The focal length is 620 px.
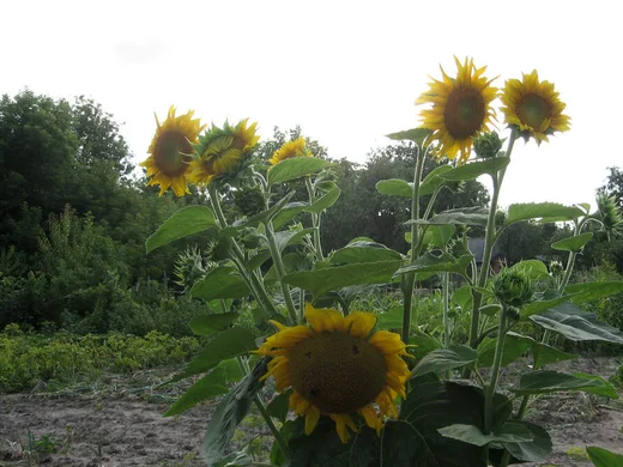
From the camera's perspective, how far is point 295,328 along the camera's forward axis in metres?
0.94

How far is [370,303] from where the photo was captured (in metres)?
5.77

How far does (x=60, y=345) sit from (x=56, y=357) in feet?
1.02

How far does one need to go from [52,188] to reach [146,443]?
12.1 m

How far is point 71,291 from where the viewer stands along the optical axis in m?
8.22

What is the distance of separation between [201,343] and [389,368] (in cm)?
516

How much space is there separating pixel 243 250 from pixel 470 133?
1.56 feet

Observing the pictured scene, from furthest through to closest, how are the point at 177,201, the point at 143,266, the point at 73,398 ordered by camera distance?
the point at 177,201 > the point at 143,266 > the point at 73,398

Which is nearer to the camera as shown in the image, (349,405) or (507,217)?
(349,405)

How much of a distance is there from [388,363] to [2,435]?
10.0 ft

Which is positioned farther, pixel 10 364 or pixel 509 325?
pixel 10 364

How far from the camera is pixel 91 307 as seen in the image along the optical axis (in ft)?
25.7

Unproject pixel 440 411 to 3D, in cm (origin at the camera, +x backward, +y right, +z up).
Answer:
(-97, 20, -28)

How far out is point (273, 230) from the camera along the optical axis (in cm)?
114

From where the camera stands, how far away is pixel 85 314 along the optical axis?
7.84 meters

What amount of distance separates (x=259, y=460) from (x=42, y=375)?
3382mm

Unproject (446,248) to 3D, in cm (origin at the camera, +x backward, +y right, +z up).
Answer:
(-128, 28, -3)

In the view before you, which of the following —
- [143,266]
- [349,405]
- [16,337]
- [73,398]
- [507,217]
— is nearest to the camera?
[349,405]

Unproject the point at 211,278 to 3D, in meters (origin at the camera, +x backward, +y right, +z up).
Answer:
(-1.14, -0.18, -0.08)

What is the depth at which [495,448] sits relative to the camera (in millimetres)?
1093

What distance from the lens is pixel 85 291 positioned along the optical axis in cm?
777

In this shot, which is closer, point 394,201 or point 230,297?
point 230,297

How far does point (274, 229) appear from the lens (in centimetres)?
117
